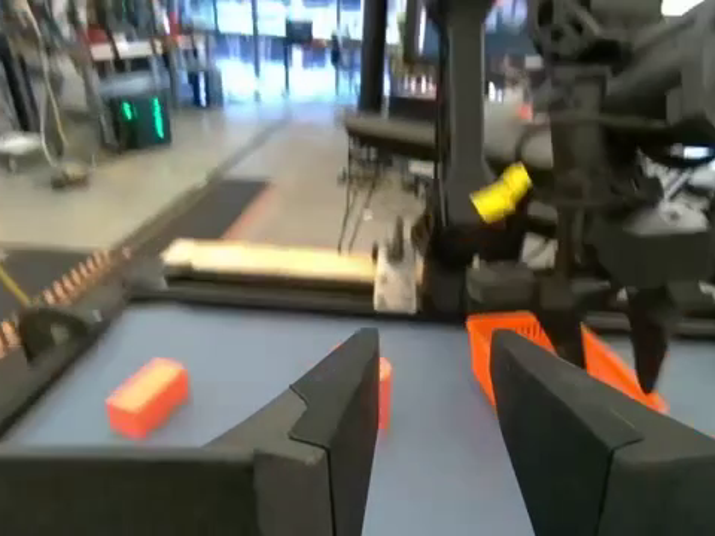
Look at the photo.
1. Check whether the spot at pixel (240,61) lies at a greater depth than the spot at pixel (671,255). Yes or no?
Yes
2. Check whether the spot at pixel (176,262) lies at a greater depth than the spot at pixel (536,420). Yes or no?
Yes
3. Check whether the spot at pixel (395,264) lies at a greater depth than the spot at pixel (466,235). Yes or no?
Yes
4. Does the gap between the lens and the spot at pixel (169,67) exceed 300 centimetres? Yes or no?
Yes
